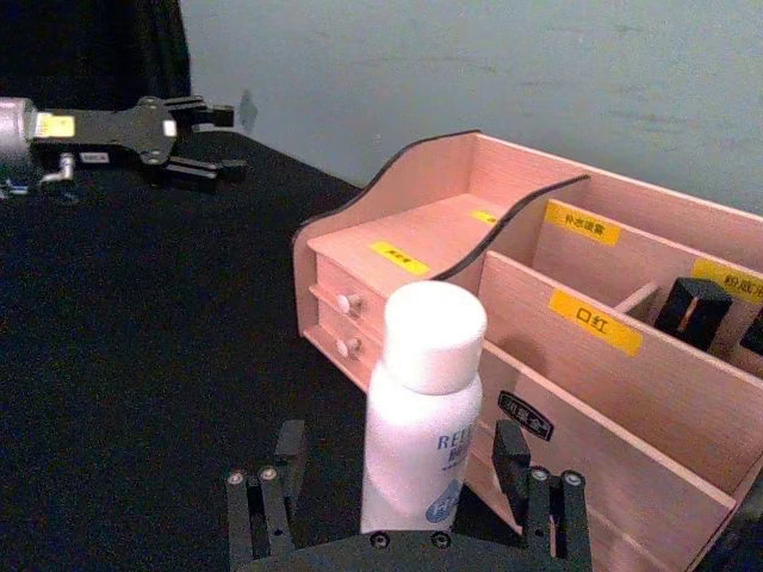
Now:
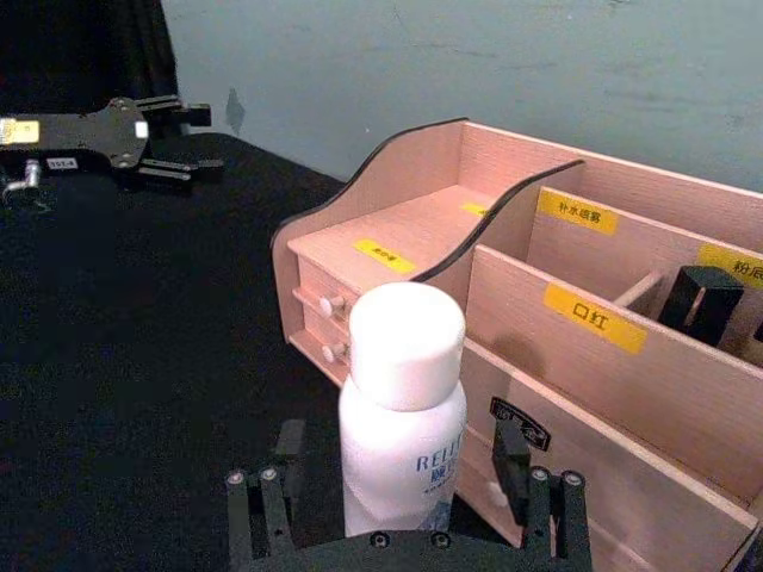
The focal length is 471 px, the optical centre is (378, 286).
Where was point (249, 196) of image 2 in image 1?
[262, 195]
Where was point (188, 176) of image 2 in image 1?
[214, 175]
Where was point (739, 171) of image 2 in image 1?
[734, 191]
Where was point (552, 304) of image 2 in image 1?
[557, 308]
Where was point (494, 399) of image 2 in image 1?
[502, 393]
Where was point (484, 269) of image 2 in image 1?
[494, 274]
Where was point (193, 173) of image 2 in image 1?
[218, 172]
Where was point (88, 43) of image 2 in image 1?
[107, 39]
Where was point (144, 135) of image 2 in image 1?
[172, 133]
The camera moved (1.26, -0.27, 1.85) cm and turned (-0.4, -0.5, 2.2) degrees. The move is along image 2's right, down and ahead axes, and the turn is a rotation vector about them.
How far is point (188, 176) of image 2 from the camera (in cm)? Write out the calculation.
In image 1: (214, 175)
Lens distortion: small
Corrected for the turn = (214, 175) rotated by (0.4, 0.5, -2.2) degrees = (214, 178)
Shift in x = 214 − 188 = 26 px
Pixels from centre = 214 − 378 = -164 px
Depth = (focal length × move right − pixels from centre × move ahead) / shift = (471 × 1.26 − (-164) × 1.85) / 26 = (593.46 − (-303.4)) / 26 = 896.86 / 26 = 34.5 cm
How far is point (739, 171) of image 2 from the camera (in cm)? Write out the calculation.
In image 1: (734, 191)
Lens distortion: small
Corrected for the turn = (734, 191) rotated by (0.4, 0.5, -2.2) degrees = (737, 173)
Shift in x = 737 − 739 = -2 px, too small to triangulate
Depth by eye ≈ 32.4 cm
